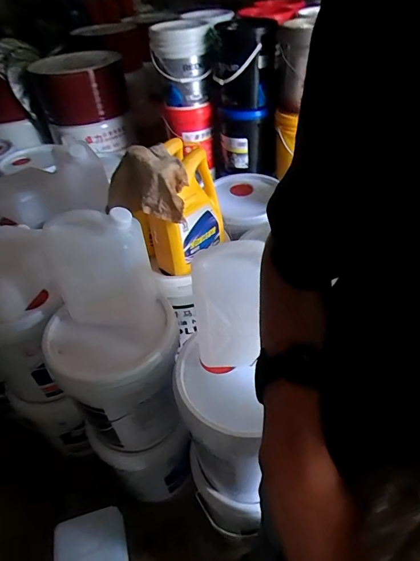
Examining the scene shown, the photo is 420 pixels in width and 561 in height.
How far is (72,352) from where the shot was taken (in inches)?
34.22

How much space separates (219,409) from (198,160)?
590mm

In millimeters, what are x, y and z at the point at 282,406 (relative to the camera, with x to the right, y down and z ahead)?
(52, 91, 275)

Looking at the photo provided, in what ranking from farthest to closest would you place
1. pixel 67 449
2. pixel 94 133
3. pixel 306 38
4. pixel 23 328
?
pixel 94 133 > pixel 306 38 > pixel 67 449 > pixel 23 328

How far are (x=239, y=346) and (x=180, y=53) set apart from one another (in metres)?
1.836

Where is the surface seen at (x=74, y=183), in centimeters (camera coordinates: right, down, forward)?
(-40.9, -29.4, 115.2)

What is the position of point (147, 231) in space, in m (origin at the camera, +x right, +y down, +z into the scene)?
(-0.171, -0.133, 1.043)

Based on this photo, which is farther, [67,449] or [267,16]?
[267,16]

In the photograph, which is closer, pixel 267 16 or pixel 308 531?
pixel 308 531

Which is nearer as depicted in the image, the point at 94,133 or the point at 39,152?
the point at 39,152

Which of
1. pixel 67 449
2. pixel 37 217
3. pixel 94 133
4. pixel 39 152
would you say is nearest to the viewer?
pixel 37 217

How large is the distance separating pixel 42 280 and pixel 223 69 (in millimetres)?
1653

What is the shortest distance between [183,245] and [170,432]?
20.66 inches

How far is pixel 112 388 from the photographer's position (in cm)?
81.7

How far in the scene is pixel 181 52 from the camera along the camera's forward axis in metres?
2.015

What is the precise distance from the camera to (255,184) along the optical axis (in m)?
1.445

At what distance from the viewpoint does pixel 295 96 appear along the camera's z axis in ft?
6.041

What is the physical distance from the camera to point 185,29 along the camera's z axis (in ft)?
6.435

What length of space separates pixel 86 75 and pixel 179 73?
0.741 meters

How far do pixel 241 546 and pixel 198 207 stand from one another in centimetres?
108.5

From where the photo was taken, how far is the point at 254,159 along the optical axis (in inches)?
89.02

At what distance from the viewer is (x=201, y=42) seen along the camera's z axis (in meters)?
1.984

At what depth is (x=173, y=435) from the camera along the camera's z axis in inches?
42.59
